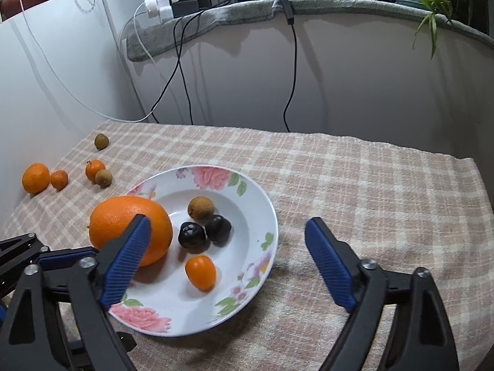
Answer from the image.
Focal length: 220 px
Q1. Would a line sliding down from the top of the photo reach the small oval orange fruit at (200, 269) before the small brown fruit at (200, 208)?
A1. no

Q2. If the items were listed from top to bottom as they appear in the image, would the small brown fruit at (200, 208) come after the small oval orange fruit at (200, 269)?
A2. no

